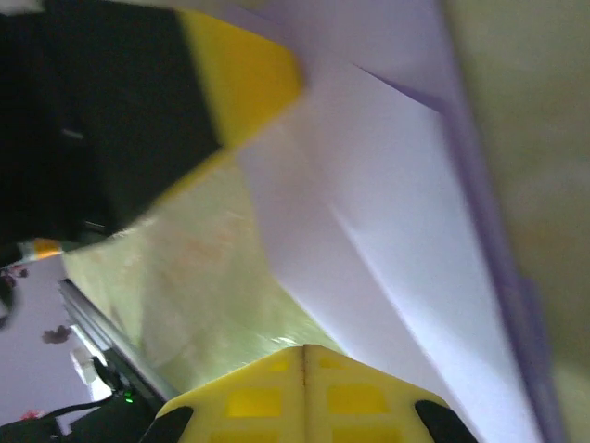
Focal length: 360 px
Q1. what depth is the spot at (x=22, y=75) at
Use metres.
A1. Approximately 0.090 m.

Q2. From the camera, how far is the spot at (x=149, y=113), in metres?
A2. Approximately 0.092 m.

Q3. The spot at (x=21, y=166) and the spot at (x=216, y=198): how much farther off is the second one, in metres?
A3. Approximately 0.084 m.

